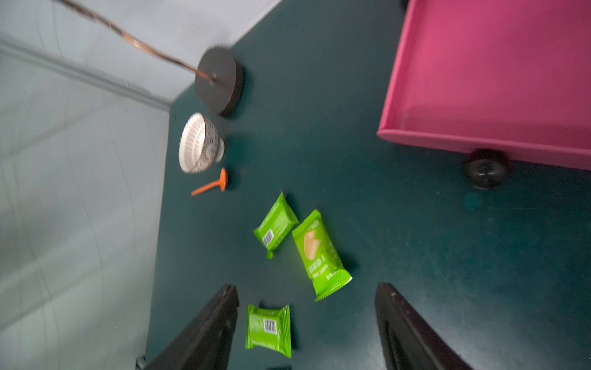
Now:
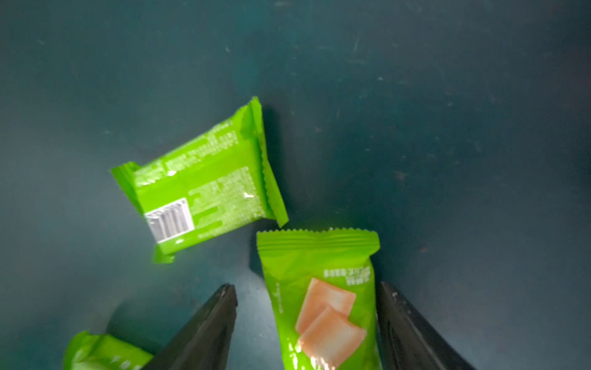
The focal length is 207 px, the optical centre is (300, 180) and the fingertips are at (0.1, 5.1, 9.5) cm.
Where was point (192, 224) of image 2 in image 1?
[274, 236]
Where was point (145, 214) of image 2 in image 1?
[262, 239]
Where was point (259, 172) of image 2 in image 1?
[284, 208]
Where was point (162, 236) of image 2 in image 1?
[267, 244]
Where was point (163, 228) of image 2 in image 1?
[267, 241]
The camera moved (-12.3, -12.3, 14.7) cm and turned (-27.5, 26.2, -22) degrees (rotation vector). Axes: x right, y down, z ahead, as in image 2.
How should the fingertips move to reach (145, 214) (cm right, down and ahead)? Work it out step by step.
Same point in image 1: (262, 239)
Lens distortion: small, but non-square pixels can throw off triangulation
Depth ≈ 9.4 cm
Right of the camera ≈ -7.1 cm
Down from the camera ≈ 1.4 cm
Offset = (right, down, depth) - fingertips = (-7.1, 1.4, 9.4) - (0.1, 5.1, 9.5) = (-7.2, -3.7, -0.1) cm
Between the fingers? no
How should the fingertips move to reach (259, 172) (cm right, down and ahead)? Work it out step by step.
Same point in image 1: (284, 208)
Lens distortion: small, but non-square pixels can throw off triangulation
Depth ≈ 8.8 cm
Right of the camera = (x - centre x) · depth / focal length = (259 - 300) · 8.8 / 207 = -1.7 cm
Down from the camera = (y - centre y) · depth / focal length = (172 - 180) · 8.8 / 207 = -0.3 cm
Offset = (right, down, depth) - fingertips = (-1.7, -0.3, 8.8) - (0.1, 5.1, 9.5) = (-1.8, -5.4, -0.7) cm
Between the fingers? no
